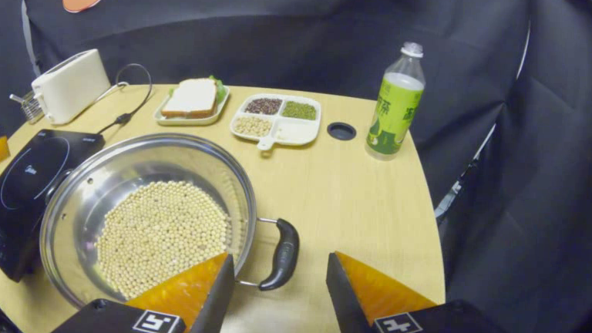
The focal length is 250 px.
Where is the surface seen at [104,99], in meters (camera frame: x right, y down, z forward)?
(-0.553, -0.220, 0.540)

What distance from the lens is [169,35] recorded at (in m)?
0.571

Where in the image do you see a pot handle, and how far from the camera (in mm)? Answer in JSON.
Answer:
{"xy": [281, 255], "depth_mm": 198}

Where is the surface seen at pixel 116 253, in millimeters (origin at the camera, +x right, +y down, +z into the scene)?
(-225, 128, 235)

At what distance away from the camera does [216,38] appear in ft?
1.909

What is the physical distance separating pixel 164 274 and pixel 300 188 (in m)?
0.222

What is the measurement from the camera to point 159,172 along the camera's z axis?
31.9 cm

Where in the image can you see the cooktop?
[23, 188]

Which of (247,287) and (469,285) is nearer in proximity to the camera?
(247,287)

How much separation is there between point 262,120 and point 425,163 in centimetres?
62.9

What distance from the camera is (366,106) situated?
1.764 ft

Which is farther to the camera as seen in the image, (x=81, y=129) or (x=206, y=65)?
(x=206, y=65)

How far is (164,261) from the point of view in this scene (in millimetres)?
243

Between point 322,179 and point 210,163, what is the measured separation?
0.163 m

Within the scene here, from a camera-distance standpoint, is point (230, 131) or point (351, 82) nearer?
point (230, 131)

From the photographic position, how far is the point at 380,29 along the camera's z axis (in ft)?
1.709

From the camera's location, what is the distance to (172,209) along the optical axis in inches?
11.96

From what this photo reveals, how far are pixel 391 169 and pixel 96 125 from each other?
25.31 inches

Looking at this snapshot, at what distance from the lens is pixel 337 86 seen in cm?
66.3
